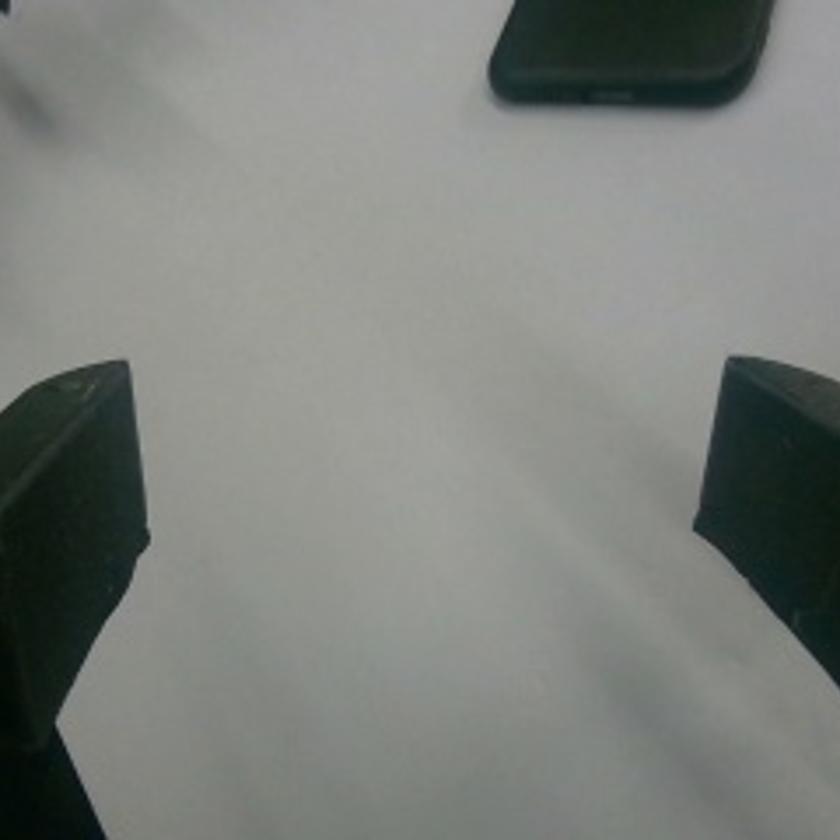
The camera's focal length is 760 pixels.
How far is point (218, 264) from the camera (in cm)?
25.5
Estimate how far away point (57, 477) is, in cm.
7.7
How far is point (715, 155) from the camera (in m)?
0.204
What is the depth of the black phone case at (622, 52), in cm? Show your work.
Actual span ≈ 7.6 cm
Edge pixels: (495, 52), (761, 52)
Apparent span = 761 − 495 = 266 px
Distance from the camera = focal length × actual span ÷ apparent span = 760 × 7.6 ÷ 266 = 21.7 cm
